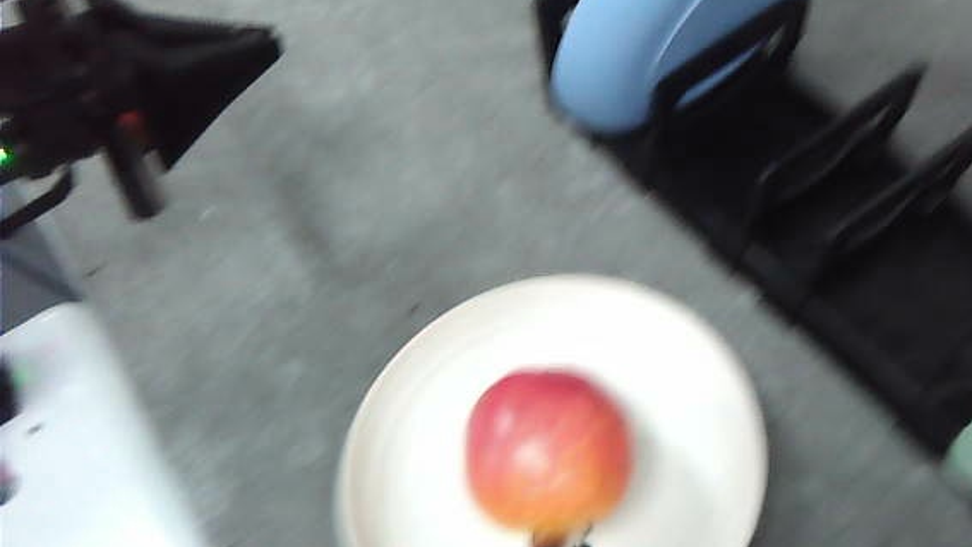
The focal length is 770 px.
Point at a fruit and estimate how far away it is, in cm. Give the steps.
Location: (546, 441)
Endpoints: (467, 457), (630, 457)
Apparent size = 630 − 467 = 163 px
Real size ≈ 7.3 cm
Depth = focal length × real size ÷ apparent size = 770 × 7.3 ÷ 163 = 34.5 cm
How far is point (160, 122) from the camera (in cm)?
35.4
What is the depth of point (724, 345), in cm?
41.8
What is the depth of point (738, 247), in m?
0.42
